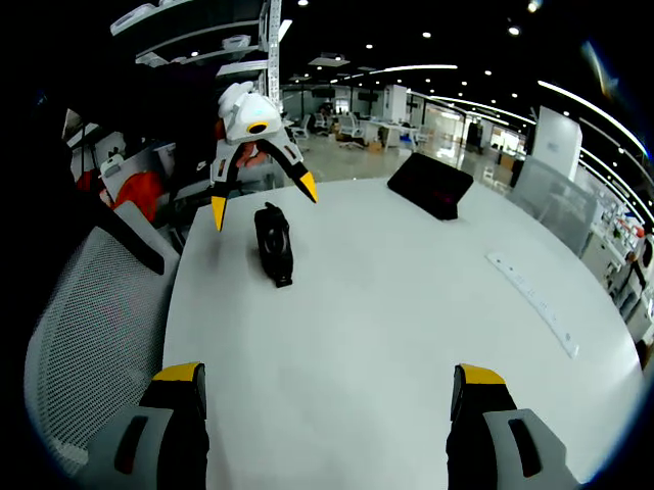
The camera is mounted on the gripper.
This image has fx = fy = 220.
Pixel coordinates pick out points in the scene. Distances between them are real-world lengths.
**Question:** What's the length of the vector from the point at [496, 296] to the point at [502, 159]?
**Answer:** I get 5.468 m.

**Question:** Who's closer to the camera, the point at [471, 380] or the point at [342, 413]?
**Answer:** The point at [471, 380] is closer.

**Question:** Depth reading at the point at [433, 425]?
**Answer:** 0.151 m or so.

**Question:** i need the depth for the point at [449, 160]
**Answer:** Somewhere near 3.737 m.

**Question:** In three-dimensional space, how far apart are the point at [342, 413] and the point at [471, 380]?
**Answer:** Roughly 0.139 m in a straight line.

